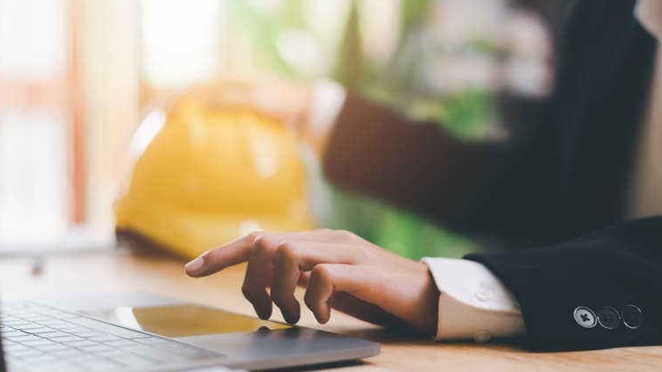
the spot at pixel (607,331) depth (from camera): 0.9 meters.
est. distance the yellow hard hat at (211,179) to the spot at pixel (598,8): 0.6 meters.
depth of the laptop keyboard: 0.8 meters.
